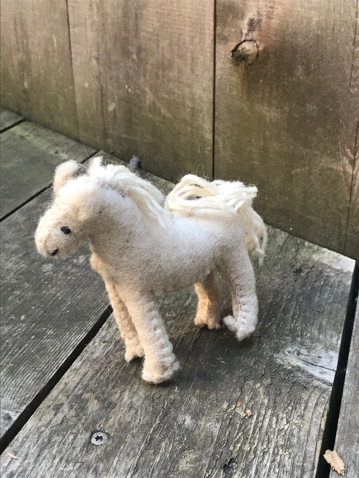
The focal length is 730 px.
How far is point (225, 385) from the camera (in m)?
0.43
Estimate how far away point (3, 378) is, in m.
0.45
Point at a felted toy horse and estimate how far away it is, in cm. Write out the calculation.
Pixel: (157, 248)
Opposite edges: (54, 193), (257, 302)
Span in the image = √((257 - 54)² + (302 - 193)²) = 230 px
Actual span ≈ 13.0 cm
Depth = focal length · actual span / span in the image = 730 · 13.0 / 230 = 41.3 cm
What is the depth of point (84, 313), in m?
0.49
